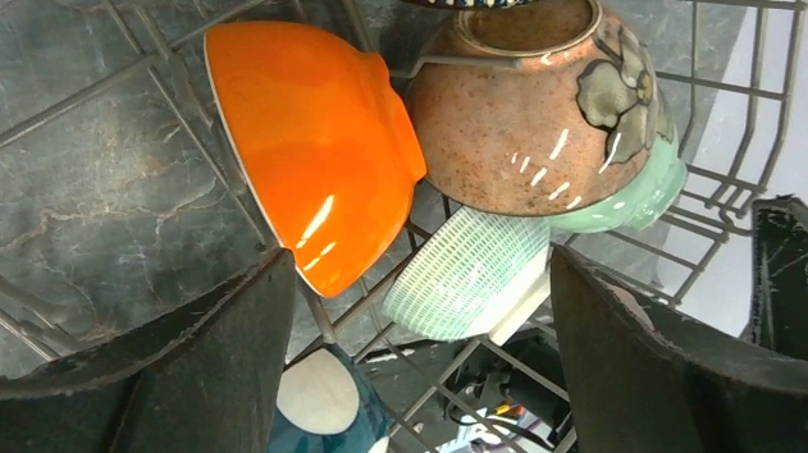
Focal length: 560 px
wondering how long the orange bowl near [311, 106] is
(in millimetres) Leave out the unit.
96
